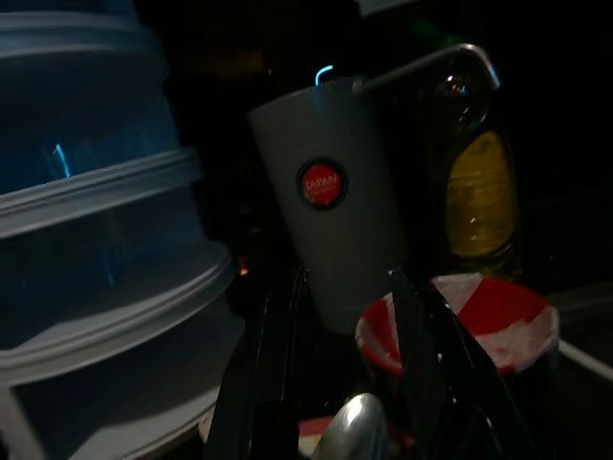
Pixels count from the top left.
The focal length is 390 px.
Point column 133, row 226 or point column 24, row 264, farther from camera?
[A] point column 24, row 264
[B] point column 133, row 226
[B]
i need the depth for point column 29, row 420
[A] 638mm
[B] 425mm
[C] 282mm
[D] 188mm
[C]
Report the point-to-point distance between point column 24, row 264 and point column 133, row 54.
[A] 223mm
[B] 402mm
[A]
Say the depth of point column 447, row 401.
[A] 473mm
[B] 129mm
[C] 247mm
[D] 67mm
[D]
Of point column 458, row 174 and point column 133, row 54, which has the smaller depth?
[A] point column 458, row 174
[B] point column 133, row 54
[B]
